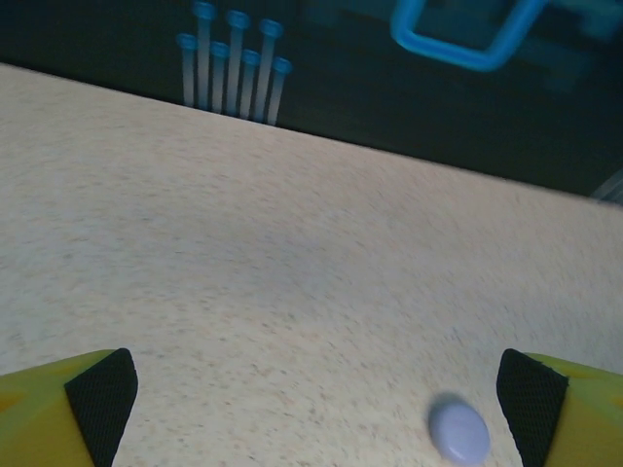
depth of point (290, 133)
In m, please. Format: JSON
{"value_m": 0.511}
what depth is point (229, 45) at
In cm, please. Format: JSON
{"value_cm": 43.5}
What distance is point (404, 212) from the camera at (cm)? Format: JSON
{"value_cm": 47.2}
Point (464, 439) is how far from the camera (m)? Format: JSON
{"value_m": 0.307}
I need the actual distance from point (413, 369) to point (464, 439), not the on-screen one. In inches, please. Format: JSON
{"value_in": 2.7}
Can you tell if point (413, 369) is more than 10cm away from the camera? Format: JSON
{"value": true}
